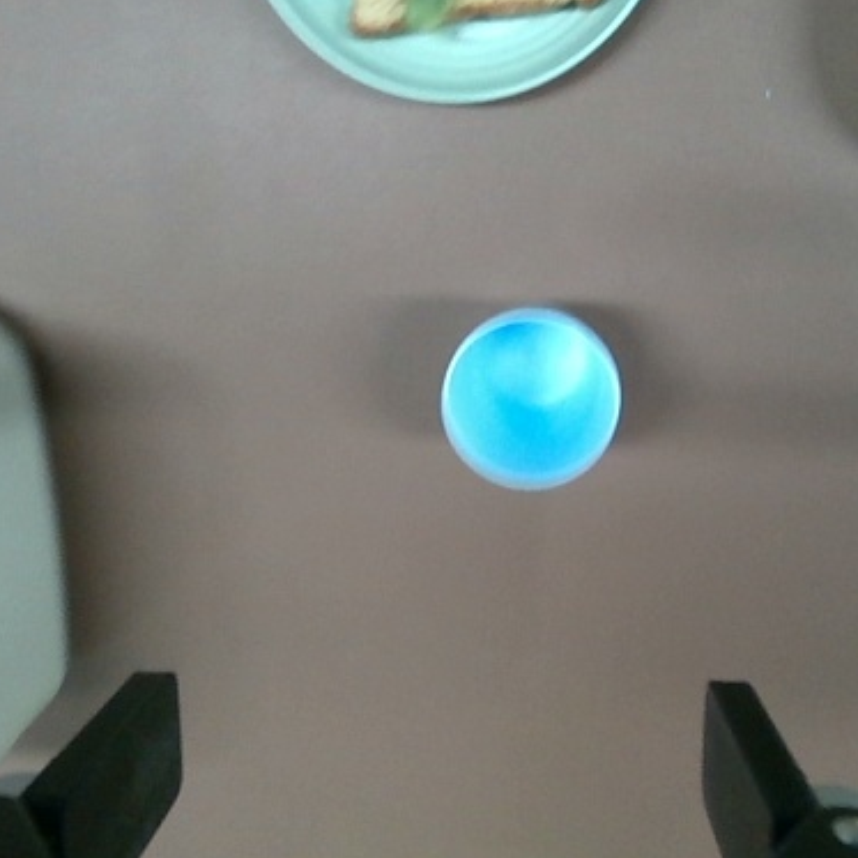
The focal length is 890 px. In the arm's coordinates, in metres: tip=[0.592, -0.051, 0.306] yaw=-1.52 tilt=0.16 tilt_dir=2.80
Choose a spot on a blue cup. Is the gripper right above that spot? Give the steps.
Blue cup: pixel (530, 392)
Going straight down, the gripper lands at: (515, 372)
Gap right in the image ≈ 0.007 m
Gap up in the image ≈ -0.011 m
Image right, in the arm's axes = (cos(yaw), sin(yaw)) = (cos(-1.52), sin(-1.52)) = (0.051, -0.999)
Image up, in the arm's axes = (-sin(yaw), cos(yaw)) = (0.999, 0.051)
Move = gap right × image right + gap up × image up = 0.007 × (0.051, -0.999) + (-0.011) × (0.999, 0.051) = (-0.011, -0.008) m
Goal = tip + move = (0.592, -0.051) + (-0.011, -0.008) = (0.581, -0.059) m
Length of the move = √((-0.011)² + (-0.008)²) = 0.014 m
Lined up (within 0.02 m)? 0.014 < 0.02, so yes
